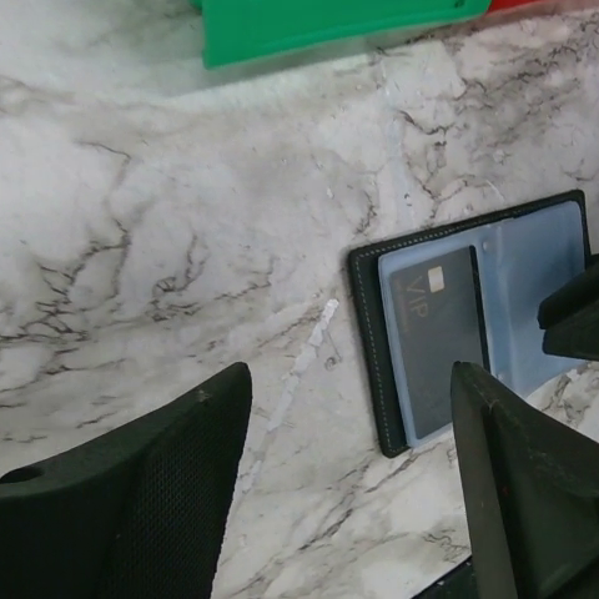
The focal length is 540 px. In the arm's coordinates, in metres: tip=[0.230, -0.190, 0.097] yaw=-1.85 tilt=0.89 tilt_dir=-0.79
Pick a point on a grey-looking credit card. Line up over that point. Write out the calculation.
Grey-looking credit card: at (436, 292)
Going straight down, the gripper lands at: (248, 328)
Offset right in the image ≈ 0.088 m
Offset up in the image ≈ 0.012 m
Image right, in the arm's axes = (cos(yaw), sin(yaw)) = (cos(-1.85), sin(-1.85)) = (-0.276, -0.961)
Image up, in the arm's axes = (-sin(yaw), cos(yaw)) = (0.961, -0.276)
Move = offset right × image right + offset up × image up = 0.088 × (-0.276, -0.961) + 0.012 × (0.961, -0.276) = (-0.013, -0.088) m
Target = tip + move = (0.230, -0.190) + (-0.013, -0.088) = (0.217, -0.278) m
Length of the move = √((-0.013)² + (-0.088)²) = 0.089 m
Lined up already (within 0.02 m)? 0.089 ≥ 0.02, so no
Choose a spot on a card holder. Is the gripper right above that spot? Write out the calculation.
Card holder: at (528, 240)
Going straight down, the gripper lands at: (248, 328)
Offset right in the image ≈ 0.148 m
Offset up in the image ≈ 0.036 m
Image right, in the arm's axes = (cos(yaw), sin(yaw)) = (cos(-1.85), sin(-1.85)) = (-0.276, -0.961)
Image up, in the arm's axes = (-sin(yaw), cos(yaw)) = (0.961, -0.276)
Move = offset right × image right + offset up × image up = 0.148 × (-0.276, -0.961) + 0.036 × (0.961, -0.276) = (-0.006, -0.152) m
Target = tip + move = (0.230, -0.190) + (-0.006, -0.152) = (0.224, -0.342) m
Length of the move = √((-0.006)² + (-0.152)²) = 0.152 m
Lined up (within 0.02 m)? 0.152 ≥ 0.02, so no
